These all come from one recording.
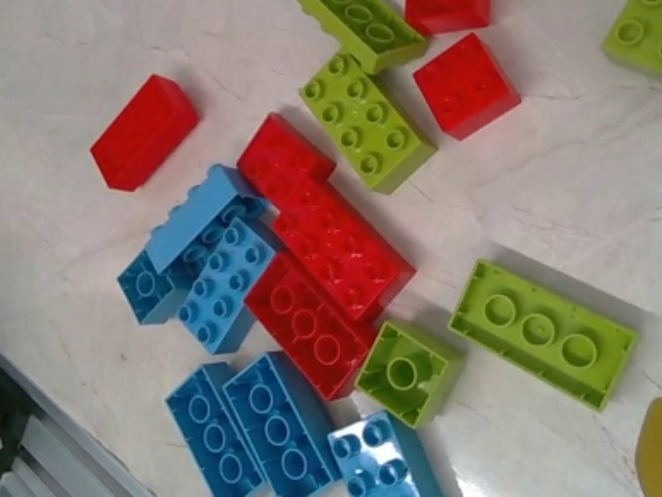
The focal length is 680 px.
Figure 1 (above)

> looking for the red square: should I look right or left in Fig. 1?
right
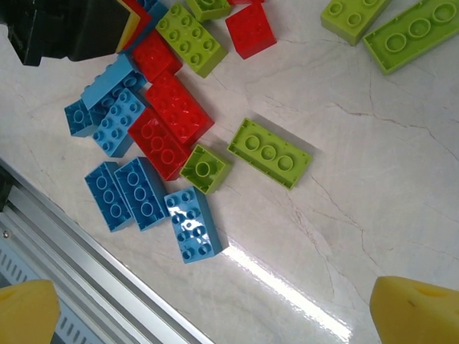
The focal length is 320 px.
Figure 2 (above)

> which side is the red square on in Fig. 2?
left
